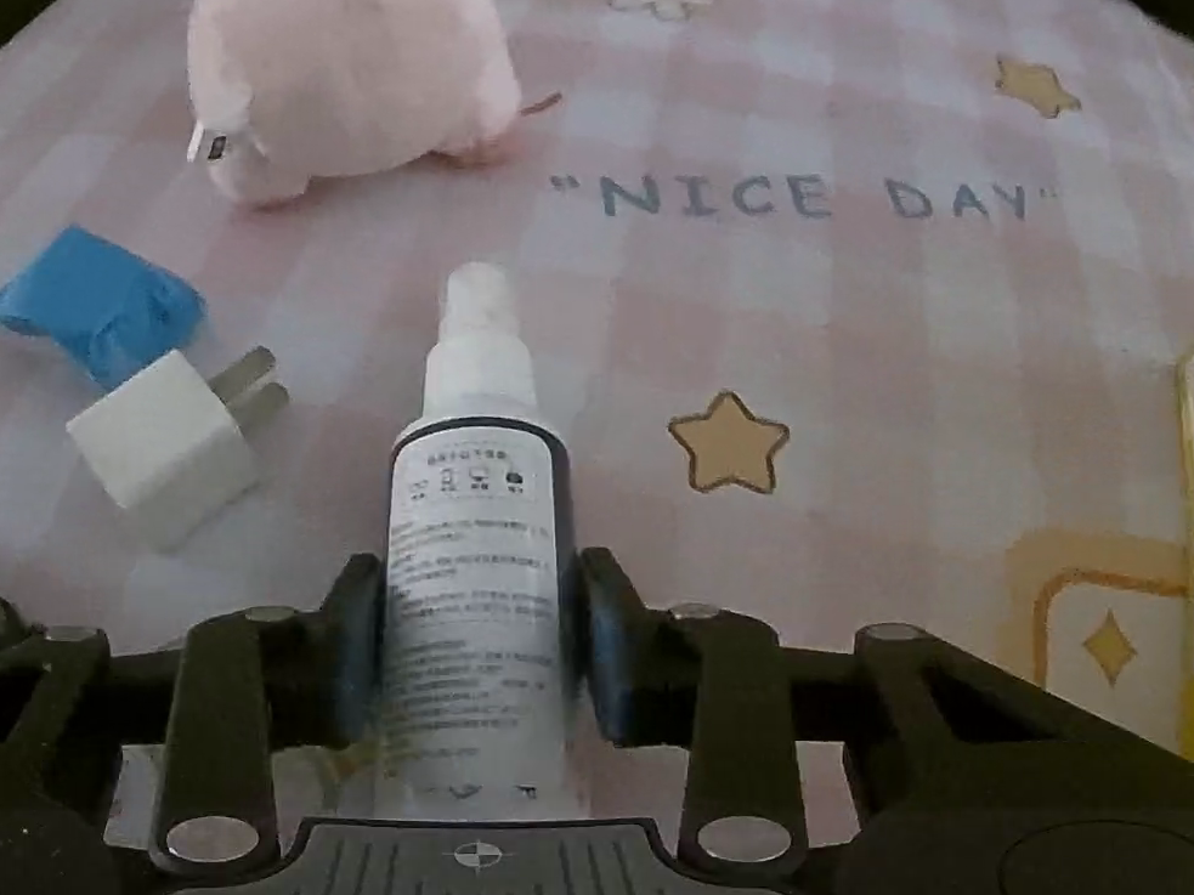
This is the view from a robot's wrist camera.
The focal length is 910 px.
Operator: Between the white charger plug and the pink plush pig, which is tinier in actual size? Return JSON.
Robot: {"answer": "white charger plug"}
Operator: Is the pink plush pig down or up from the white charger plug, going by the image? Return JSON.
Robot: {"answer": "up"}
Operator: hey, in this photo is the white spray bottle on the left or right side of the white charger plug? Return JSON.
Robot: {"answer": "right"}
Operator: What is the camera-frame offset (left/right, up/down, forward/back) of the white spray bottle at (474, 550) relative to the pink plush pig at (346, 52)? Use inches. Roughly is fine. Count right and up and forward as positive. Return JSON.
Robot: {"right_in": 1, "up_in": -4, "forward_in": -3}
